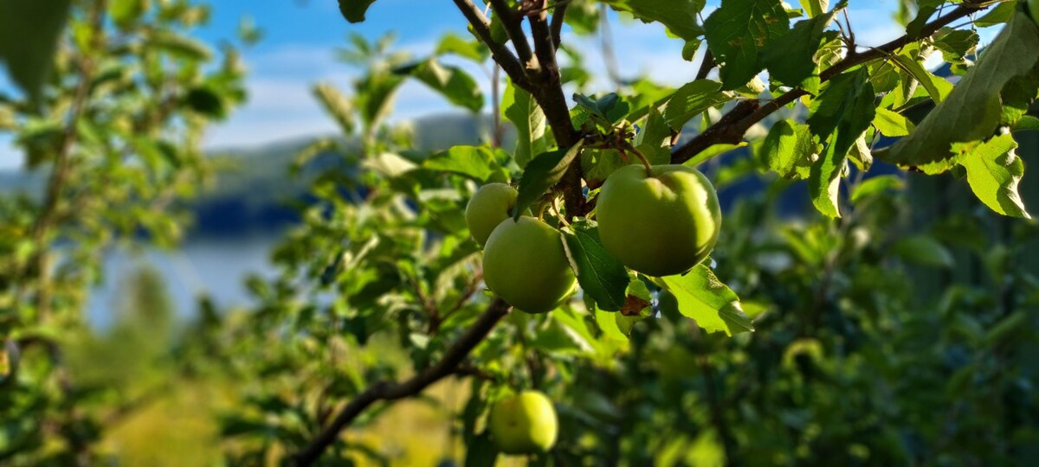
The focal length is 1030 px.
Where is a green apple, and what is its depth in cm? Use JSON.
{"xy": [658, 218], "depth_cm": 53.6}
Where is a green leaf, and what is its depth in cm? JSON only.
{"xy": [840, 131], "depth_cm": 58.6}
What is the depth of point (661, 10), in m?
0.595
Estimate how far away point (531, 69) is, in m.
0.559
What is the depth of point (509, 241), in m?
0.579
